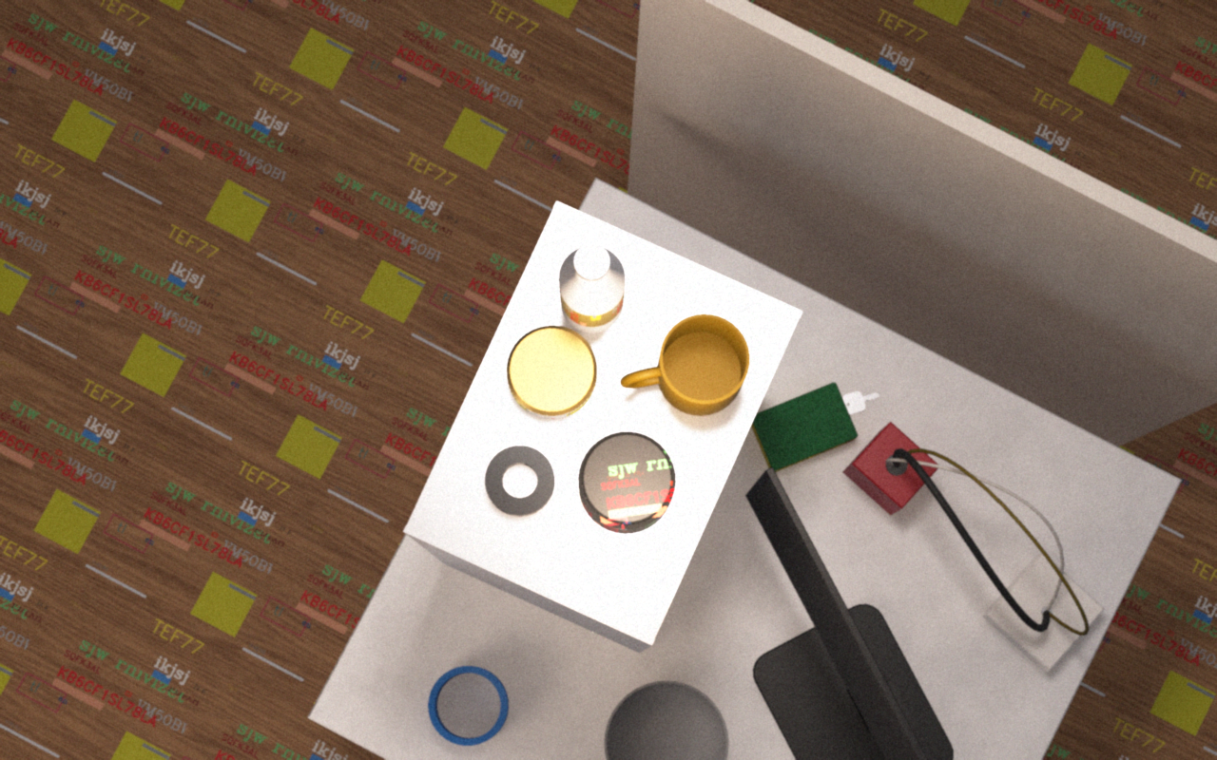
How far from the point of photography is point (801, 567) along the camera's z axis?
8.831 ft

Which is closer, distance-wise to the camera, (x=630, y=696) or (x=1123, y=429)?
(x=630, y=696)

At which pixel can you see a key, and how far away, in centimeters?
(857, 401), 306.2 centimeters

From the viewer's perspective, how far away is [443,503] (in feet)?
7.862

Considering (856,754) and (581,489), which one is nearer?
(581,489)

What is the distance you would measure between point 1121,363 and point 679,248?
0.587 metres

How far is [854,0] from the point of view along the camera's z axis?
3.978m

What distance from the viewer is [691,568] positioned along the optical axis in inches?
119.70

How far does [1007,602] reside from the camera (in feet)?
9.386

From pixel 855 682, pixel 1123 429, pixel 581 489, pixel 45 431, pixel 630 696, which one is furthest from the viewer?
pixel 45 431

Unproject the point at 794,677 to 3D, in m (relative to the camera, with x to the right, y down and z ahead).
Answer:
(0.218, 0.350, 3.016)

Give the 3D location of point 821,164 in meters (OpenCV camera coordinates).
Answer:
(0.250, -0.252, 3.009)

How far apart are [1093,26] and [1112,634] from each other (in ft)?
3.072

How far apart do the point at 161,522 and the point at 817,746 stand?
128.3cm

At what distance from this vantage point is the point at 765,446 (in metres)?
3.020

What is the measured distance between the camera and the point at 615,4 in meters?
3.975

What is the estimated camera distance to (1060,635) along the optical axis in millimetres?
2986

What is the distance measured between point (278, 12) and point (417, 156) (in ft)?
1.028
